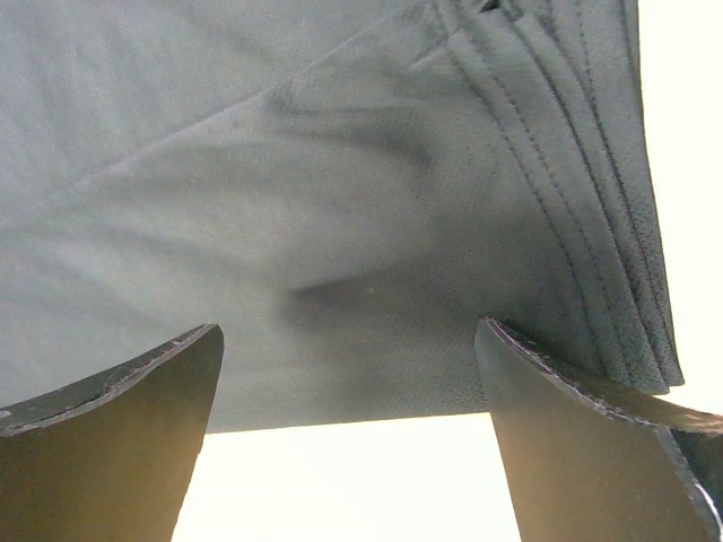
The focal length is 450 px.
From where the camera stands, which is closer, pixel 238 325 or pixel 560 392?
pixel 560 392

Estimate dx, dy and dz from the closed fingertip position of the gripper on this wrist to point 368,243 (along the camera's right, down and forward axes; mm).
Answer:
(7, -29, 0)

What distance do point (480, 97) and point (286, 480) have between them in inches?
7.00

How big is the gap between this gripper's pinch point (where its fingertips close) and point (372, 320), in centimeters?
1.4

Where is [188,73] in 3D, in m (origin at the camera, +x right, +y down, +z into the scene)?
(-0.059, -0.067, 0.149)

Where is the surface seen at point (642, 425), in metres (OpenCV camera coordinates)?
(0.039, 0.021, 0.062)

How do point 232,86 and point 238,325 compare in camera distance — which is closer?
point 232,86

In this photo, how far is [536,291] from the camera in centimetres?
13.8

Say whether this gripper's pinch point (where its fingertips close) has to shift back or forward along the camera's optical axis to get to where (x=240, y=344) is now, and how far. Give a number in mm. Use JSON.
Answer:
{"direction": "forward", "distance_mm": 34}

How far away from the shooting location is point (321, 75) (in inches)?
5.31

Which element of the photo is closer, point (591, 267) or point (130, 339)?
point (591, 267)

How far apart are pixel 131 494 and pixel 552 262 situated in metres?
0.123

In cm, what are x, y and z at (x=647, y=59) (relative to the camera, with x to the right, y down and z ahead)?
(7.1, -5.4, 11.1)

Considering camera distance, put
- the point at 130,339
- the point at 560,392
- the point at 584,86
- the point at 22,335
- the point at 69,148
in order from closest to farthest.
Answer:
1. the point at 560,392
2. the point at 584,86
3. the point at 69,148
4. the point at 130,339
5. the point at 22,335

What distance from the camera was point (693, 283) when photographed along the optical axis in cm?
12.5

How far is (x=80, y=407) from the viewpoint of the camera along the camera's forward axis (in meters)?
0.080

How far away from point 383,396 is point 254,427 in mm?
66

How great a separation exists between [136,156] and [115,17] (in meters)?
0.046

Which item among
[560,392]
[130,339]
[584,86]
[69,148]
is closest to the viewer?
[560,392]

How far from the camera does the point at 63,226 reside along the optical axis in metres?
0.190

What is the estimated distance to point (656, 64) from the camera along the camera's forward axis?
0.110m

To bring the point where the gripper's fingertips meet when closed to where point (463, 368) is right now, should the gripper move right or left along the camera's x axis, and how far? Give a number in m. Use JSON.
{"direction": "right", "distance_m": 0.040}

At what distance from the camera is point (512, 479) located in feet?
0.383

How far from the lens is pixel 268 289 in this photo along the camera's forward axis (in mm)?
169

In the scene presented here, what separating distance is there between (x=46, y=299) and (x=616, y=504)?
23.7 centimetres

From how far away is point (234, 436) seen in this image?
0.667ft

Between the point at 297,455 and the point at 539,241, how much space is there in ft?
0.446
